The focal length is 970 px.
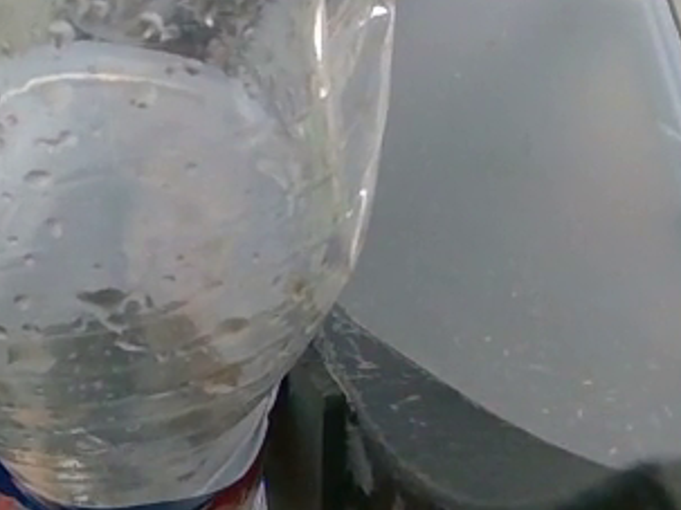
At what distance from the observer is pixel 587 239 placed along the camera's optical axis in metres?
0.702

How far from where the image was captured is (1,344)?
0.245 feet

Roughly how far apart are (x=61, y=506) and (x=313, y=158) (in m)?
0.051

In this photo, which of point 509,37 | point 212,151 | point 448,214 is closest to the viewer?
point 212,151

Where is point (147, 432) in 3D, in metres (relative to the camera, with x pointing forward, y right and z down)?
(0.089, -0.018, 0.016)

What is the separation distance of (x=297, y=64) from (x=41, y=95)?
0.020m

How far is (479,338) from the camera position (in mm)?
599

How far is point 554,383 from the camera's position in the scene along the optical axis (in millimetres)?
615

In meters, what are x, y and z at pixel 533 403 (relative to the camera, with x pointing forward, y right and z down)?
(0.598, 0.107, 0.083)

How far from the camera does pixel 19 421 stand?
0.085 meters

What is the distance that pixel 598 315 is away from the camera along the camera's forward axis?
0.671 m

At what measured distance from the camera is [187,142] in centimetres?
6.8

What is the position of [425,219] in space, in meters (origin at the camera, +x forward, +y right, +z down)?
(0.623, 0.050, -0.024)

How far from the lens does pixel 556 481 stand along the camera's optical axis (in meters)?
0.068

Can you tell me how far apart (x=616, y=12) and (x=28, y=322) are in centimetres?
88.2

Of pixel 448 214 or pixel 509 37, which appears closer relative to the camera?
pixel 448 214

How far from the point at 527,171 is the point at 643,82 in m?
0.210

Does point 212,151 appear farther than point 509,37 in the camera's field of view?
No

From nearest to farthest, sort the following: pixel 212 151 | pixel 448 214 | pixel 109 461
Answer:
pixel 212 151 → pixel 109 461 → pixel 448 214

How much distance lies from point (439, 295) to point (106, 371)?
0.524 meters

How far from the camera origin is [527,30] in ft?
2.602
